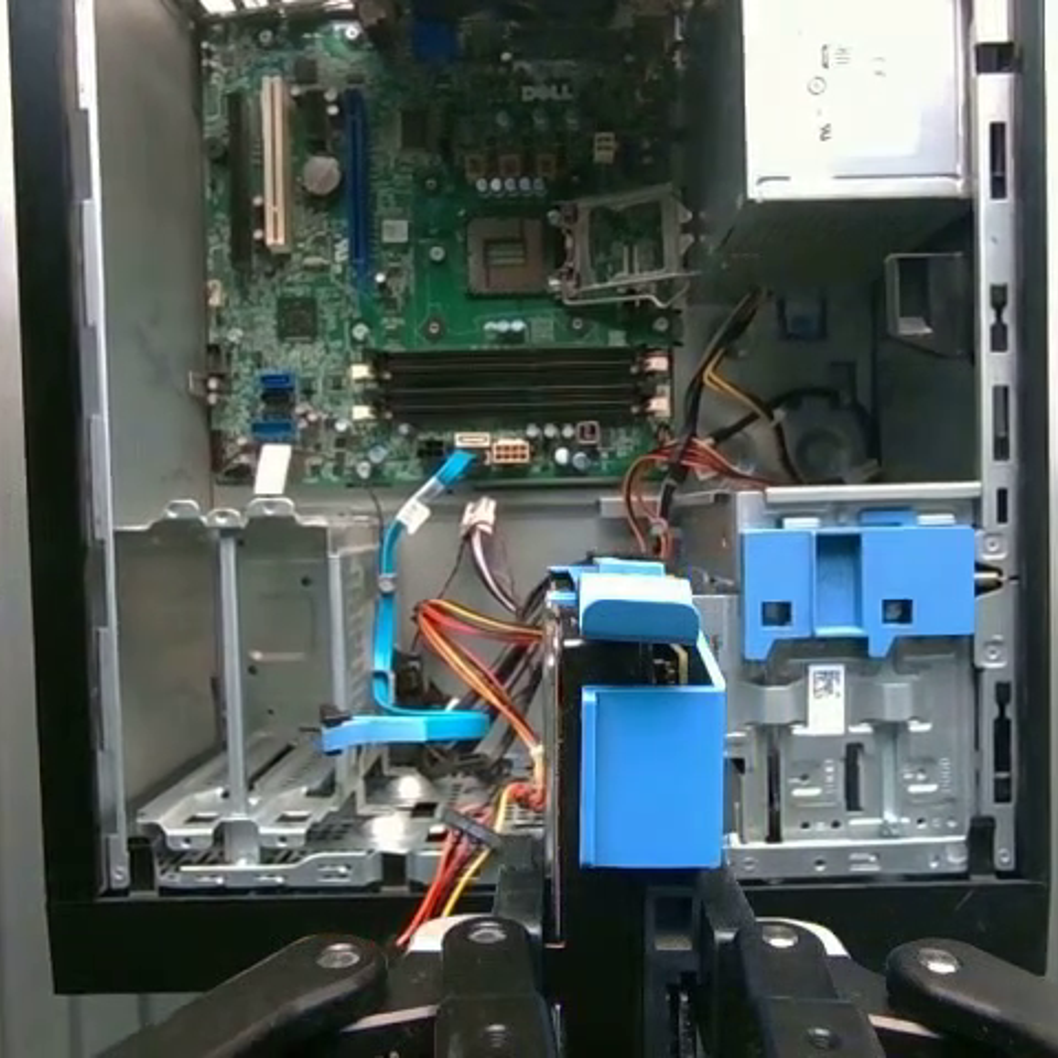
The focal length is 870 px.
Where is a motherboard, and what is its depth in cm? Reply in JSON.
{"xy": [450, 243], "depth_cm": 45.3}
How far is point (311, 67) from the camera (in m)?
0.448
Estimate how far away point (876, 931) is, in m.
0.306
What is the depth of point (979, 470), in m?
0.309
